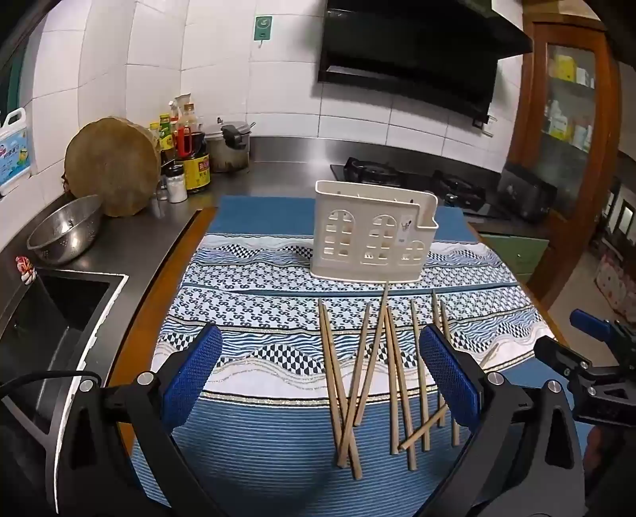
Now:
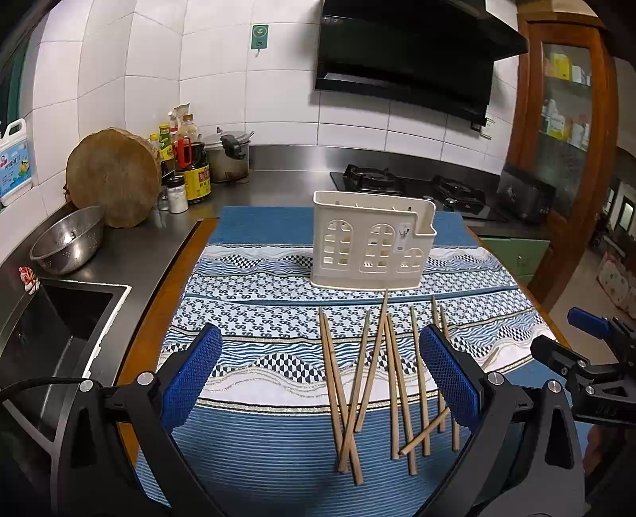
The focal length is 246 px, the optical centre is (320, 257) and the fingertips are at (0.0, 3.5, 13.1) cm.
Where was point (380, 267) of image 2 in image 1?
[381, 259]
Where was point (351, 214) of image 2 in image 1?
[353, 204]
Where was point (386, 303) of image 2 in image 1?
[386, 296]
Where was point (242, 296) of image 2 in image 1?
[241, 286]
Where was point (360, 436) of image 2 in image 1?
[359, 429]
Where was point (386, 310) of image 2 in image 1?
[386, 302]
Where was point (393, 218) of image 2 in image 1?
[395, 209]
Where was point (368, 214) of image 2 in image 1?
[370, 204]
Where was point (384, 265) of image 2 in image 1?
[385, 257]
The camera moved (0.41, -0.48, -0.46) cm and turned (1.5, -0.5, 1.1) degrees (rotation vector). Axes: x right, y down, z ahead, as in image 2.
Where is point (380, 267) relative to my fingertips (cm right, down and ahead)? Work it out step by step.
Match in image 1: (381, 259)
Lens distortion: small
Without the rotation = (381, 259) rotated by (-1.5, 0.5, -1.1) degrees = (383, 264)
Disparity in x = 383 - 380 = 3 px, too small to triangulate
Estimated depth ≈ 37.6 cm
Right of the camera ≈ 9.3 cm
Down from the camera ≈ 1.7 cm
From the fingertips = (right, down, depth) - fingertips = (9.3, 1.7, 37.6) - (0.0, 3.5, 13.1) = (9.3, -1.8, 24.5) cm
Would the fingertips close on that exact spot? no
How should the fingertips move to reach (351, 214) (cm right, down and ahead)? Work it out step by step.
Match in image 1: (353, 204)
Lens distortion: small
Without the rotation = (353, 204) rotated by (-1.5, 0.5, -1.1) degrees = (354, 210)
Disparity in y = 210 - 214 = -4 px, too small to triangulate
Estimated depth ≈ 32.7 cm
Right of the camera = (x - centre x) * depth / focal length = (351 - 320) * 32.7 / 246 = 4.1 cm
Down from the camera = (y - centre y) * depth / focal length = (214 - 257) * 32.7 / 246 = -5.7 cm
From the fingertips = (right, down, depth) - fingertips = (4.1, -5.7, 32.7) - (0.0, 3.5, 13.1) = (4.1, -9.2, 19.6) cm
Would the fingertips close on that exact spot? no
